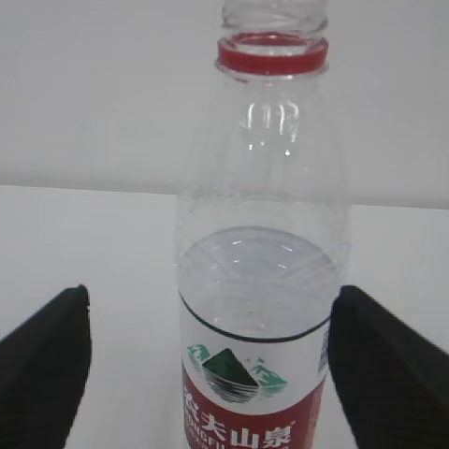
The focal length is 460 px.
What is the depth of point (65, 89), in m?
0.42
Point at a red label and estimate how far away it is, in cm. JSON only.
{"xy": [252, 426], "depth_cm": 17.4}
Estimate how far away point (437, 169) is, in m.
0.42
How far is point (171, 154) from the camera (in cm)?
44.7
